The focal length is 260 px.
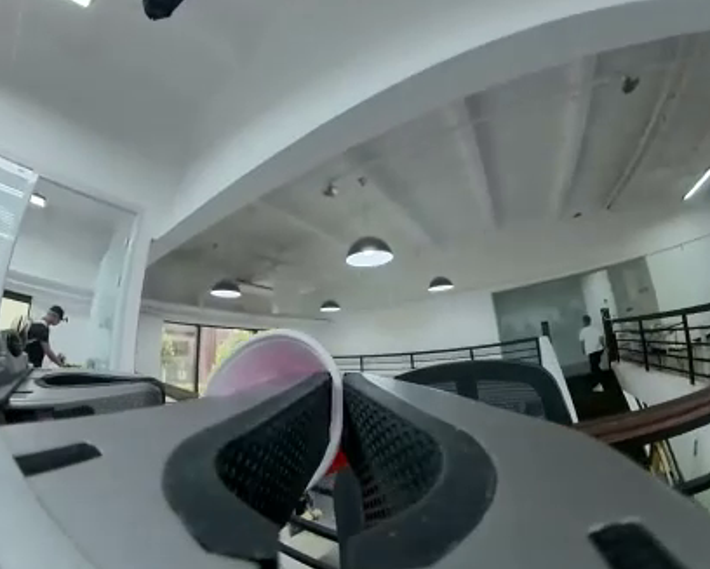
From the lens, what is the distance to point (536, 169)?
3.655 m

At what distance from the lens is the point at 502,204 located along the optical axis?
4.697m

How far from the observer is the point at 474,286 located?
620.5 cm

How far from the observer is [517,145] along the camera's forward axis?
3160mm

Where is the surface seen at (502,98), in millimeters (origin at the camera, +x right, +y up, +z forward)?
(1733, 2070, 2379)

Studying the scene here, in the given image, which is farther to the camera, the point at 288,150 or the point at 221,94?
the point at 221,94

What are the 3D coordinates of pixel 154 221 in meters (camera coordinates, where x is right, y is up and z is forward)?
(-1.783, 0.515, 1.934)

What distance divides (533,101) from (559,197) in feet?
9.328

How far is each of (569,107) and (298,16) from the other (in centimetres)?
329.9

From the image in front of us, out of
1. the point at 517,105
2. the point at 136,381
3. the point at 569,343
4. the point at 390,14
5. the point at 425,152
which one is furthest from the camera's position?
the point at 569,343

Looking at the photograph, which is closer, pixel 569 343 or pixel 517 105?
pixel 517 105

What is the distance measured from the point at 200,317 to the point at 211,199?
4.646 m

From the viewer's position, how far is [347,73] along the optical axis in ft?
3.266

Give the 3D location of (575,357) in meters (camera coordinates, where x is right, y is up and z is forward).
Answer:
(4.979, -1.782, 5.083)

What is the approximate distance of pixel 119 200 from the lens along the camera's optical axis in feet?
5.473

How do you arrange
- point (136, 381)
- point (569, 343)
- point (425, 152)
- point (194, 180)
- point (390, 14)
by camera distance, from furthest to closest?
1. point (569, 343)
2. point (425, 152)
3. point (194, 180)
4. point (390, 14)
5. point (136, 381)

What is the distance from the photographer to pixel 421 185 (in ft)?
12.988

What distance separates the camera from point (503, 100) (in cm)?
240.4

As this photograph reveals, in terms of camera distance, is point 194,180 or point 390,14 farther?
point 194,180

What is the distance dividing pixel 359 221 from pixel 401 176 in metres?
1.340

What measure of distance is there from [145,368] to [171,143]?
14.372 ft

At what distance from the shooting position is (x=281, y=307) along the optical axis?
5230 millimetres

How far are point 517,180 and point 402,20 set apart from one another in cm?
405.7
